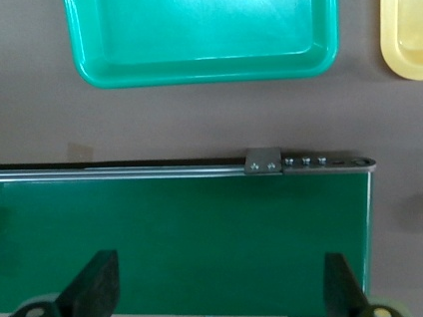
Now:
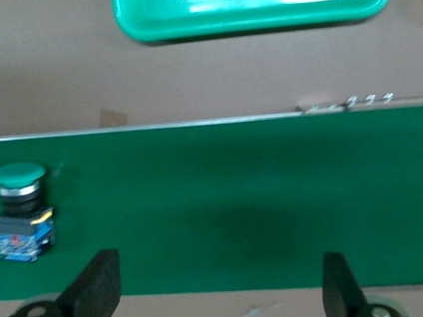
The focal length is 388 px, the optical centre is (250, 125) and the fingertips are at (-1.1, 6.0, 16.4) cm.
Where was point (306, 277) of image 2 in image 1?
[246, 306]
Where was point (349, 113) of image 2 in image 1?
[286, 175]
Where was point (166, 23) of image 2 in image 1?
[125, 72]
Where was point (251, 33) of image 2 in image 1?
[207, 83]
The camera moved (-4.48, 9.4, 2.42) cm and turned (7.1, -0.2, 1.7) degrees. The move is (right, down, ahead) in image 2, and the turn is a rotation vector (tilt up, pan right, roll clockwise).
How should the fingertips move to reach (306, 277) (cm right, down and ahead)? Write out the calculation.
Same point in image 1: (246, 306)
Lens distortion: small
Corrected for the turn = (246, 306) rotated by (-7.1, 0.2, -1.7) degrees = (254, 368)
Parallax in y = 368 − 277 = 91 px
Pixels from centre = 368 − 125 = 243 px
Depth = (focal length × move down − pixels from centre × move ahead) ÷ parallax = (388 × 9.4 − 243 × 2.42) ÷ 91 = (3647.2 − 588.06) ÷ 91 = 3059.14 ÷ 91 = 33.6 cm
Right of the camera = (x − centre x) × depth ÷ focal length = (306 − 250) × 33.6 ÷ 388 = 4.8 cm
Down from the camera = (y − centre y) × depth ÷ focal length = (277 − 125) × 33.6 ÷ 388 = 13.2 cm
From the fingertips = (right, down, depth) − fingertips = (4.8, 13.2, 33.6) − (-1.1, 6.0, 16.4) = (5.9, 7.2, 17.2) cm
Between the fingers? no
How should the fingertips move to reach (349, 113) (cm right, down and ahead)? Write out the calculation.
Same point in image 1: (286, 175)
Lens distortion: small
Corrected for the turn = (286, 175) rotated by (-7.1, 0.2, -1.7) degrees = (290, 224)
Parallax in y = 224 − 113 = 111 px
Pixels from centre = 224 − 125 = 99 px
Depth = (focal length × move down − pixels from centre × move ahead) ÷ parallax = (388 × 9.4 − 99 × 2.42) ÷ 111 = (3647.2 − 239.58) ÷ 111 = 3407.62 ÷ 111 = 30.7 cm
Right of the camera = (x − centre x) × depth ÷ focal length = (349 − 250) × 30.7 ÷ 388 = 7.8 cm
Down from the camera = (y − centre y) × depth ÷ focal length = (113 − 125) × 30.7 ÷ 388 = -0.9 cm
From the fingertips = (right, down, depth) − fingertips = (7.8, -0.9, 30.7) − (-1.1, 6.0, 16.4) = (8.9, -6.9, 14.3) cm
Between the fingers? no
